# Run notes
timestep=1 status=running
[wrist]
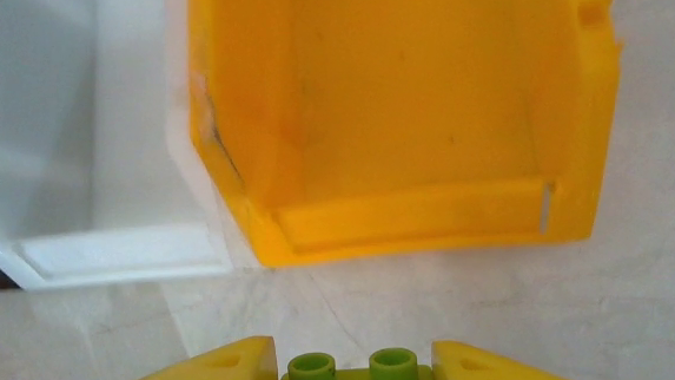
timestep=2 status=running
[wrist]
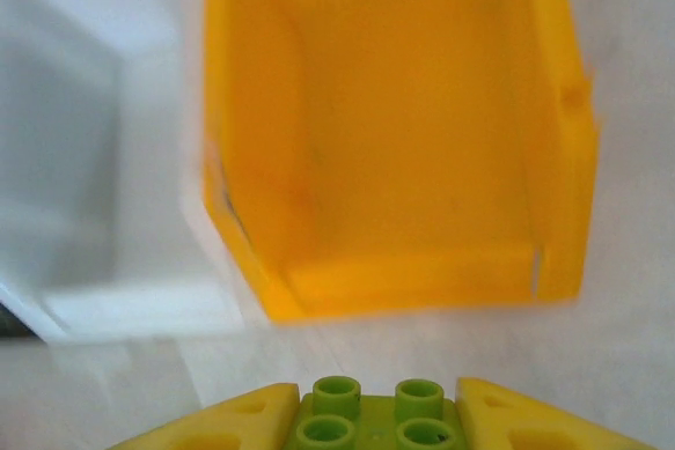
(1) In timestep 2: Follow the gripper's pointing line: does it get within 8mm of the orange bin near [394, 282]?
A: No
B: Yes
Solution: A
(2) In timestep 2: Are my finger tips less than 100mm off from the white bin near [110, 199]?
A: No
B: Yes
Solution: A
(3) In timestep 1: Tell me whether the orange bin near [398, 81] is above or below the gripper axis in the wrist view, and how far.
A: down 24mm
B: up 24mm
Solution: B
